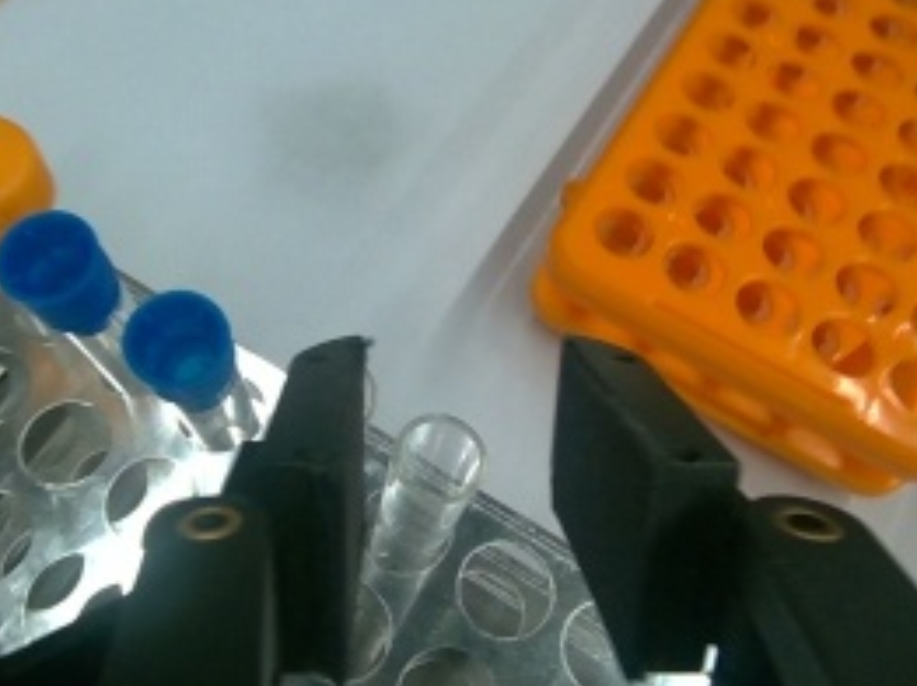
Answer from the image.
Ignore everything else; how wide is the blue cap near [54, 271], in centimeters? 2.0 cm
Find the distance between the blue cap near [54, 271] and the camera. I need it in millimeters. 119 mm
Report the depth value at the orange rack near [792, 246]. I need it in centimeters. 22.6 cm
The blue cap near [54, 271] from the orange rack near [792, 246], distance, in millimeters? 204 mm
